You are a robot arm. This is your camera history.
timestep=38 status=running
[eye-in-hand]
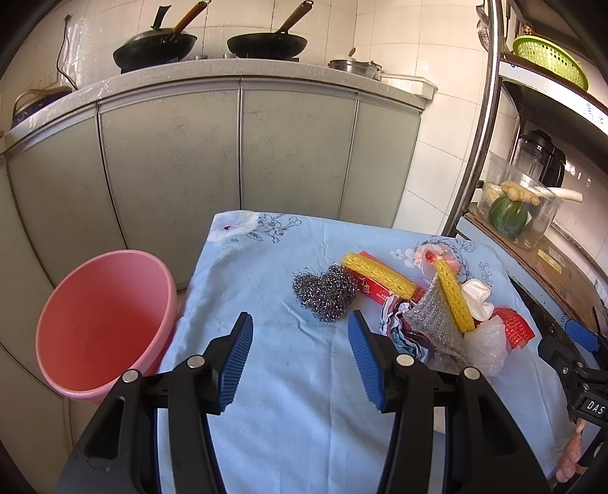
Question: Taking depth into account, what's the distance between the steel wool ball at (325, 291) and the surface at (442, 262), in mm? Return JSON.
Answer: {"answer_mm": 122}

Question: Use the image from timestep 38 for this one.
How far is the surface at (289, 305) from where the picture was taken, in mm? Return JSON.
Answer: {"answer_mm": 247}

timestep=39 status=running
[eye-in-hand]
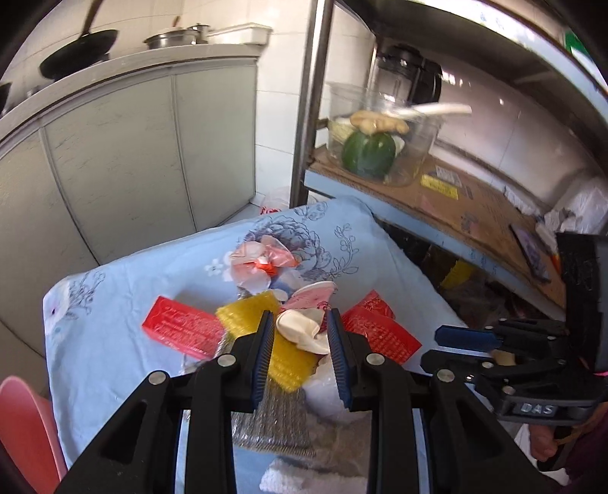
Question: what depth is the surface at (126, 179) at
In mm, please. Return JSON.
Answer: {"answer_mm": 489}

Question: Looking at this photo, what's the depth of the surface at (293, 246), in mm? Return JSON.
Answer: {"answer_mm": 311}

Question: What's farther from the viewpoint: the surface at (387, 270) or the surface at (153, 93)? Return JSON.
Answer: {"answer": "surface at (153, 93)"}

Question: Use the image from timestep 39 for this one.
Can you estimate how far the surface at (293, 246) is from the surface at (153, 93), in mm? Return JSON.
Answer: {"answer_mm": 588}

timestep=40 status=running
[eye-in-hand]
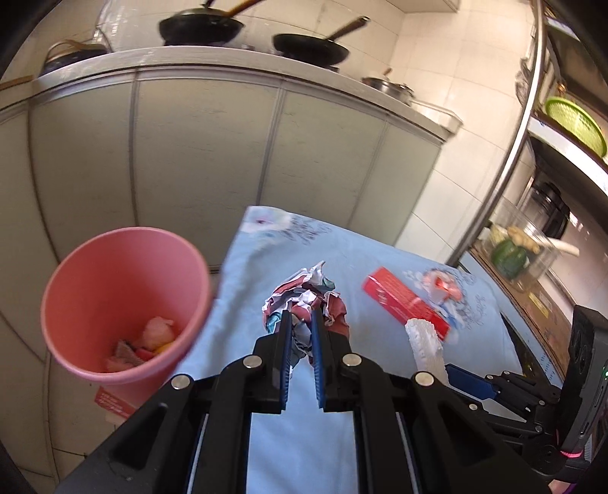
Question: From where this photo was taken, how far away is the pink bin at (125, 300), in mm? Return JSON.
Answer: {"answer_mm": 301}

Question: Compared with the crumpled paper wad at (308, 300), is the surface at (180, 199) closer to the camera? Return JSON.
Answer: {"answer": false}

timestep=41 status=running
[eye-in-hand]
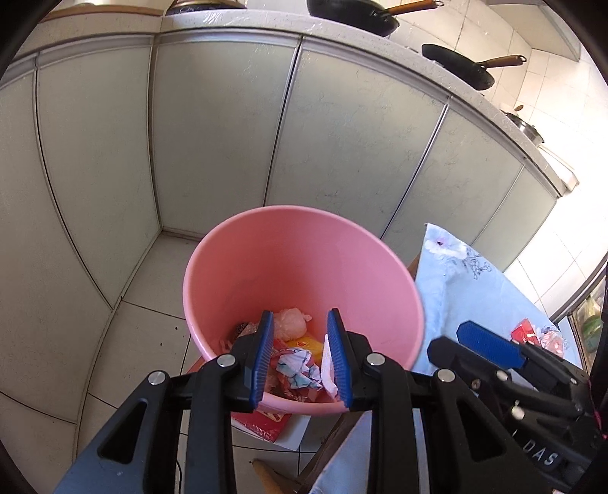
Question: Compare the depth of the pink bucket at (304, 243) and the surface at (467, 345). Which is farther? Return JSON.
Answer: {"answer": "pink bucket at (304, 243)"}

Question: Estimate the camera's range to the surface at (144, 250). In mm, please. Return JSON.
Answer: {"answer_mm": 660}

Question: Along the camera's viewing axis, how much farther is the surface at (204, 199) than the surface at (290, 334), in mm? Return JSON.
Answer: {"answer_mm": 310}

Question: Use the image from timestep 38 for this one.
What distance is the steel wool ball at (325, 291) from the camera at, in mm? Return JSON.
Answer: {"answer_mm": 218}

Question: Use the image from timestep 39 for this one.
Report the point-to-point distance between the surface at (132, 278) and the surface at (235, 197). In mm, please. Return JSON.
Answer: {"answer_mm": 810}

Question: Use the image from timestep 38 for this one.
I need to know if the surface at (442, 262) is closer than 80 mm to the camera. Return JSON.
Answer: {"answer": false}

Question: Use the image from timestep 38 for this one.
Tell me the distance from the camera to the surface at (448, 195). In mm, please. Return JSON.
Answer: {"answer_mm": 811}

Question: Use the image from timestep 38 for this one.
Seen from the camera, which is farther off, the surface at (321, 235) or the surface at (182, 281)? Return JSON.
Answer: {"answer": "surface at (182, 281)"}

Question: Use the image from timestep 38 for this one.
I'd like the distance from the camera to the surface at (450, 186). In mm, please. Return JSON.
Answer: {"answer_mm": 794}

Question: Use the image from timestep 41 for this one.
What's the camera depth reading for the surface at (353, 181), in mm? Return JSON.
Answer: {"answer_mm": 614}

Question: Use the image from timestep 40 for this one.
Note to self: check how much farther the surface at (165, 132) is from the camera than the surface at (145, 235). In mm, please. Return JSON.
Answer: {"answer_mm": 187}

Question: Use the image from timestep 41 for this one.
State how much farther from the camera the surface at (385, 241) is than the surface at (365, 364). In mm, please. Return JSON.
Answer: {"answer_mm": 687}

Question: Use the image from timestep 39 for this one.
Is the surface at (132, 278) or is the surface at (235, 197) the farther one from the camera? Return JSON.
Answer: {"answer": "surface at (235, 197)"}

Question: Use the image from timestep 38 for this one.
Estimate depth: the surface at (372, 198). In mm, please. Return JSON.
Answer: {"answer_mm": 961}

